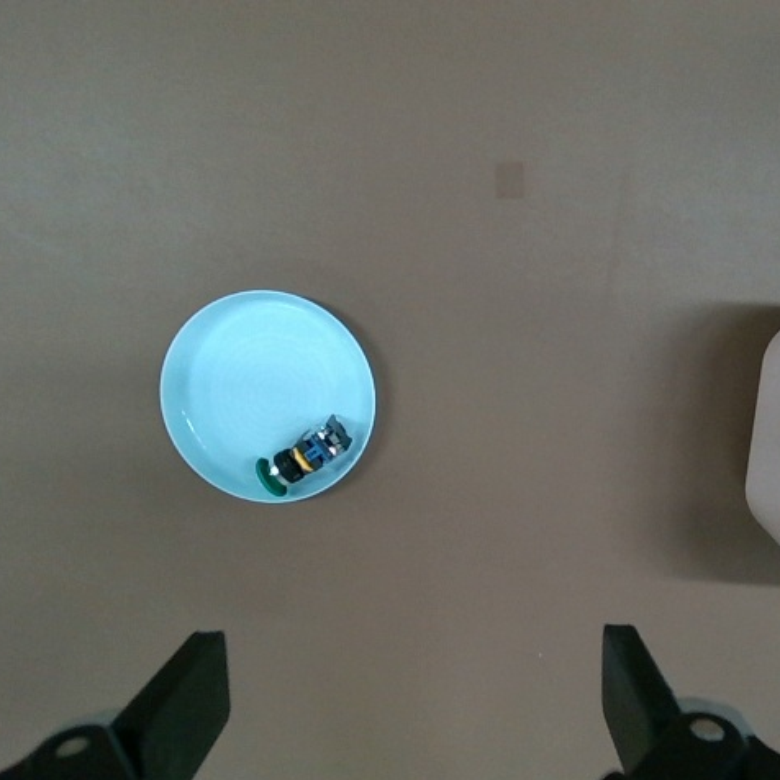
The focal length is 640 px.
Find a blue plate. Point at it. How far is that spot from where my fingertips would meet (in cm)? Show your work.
Where the fingertips would meet: pixel (419, 640), depth ≈ 16.4 cm
Blue plate: pixel (263, 364), depth ≈ 55.4 cm
Forward = object depth - fingertip depth = 55.4 - 16.4 = 39.0 cm
Right of the fingertips ≈ -16.1 cm
Down from the fingertips ≈ -9.3 cm
Distance = √(forward² + right² + down²) = √(39.0² + (-16.1)² + (-9.3)²) = 43.2 cm
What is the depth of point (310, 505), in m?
0.580
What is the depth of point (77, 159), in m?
0.526
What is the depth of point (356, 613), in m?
0.599
